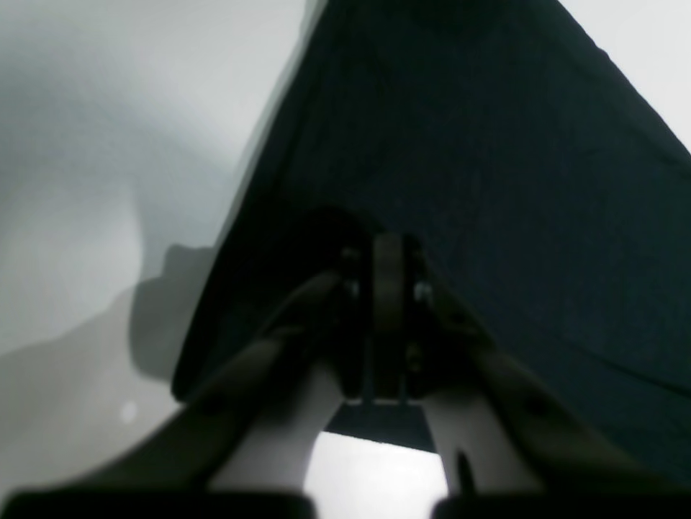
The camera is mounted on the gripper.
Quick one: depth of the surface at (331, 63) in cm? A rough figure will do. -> About 20cm
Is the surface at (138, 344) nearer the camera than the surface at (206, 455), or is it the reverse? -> The surface at (206, 455)
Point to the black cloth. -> (522, 179)
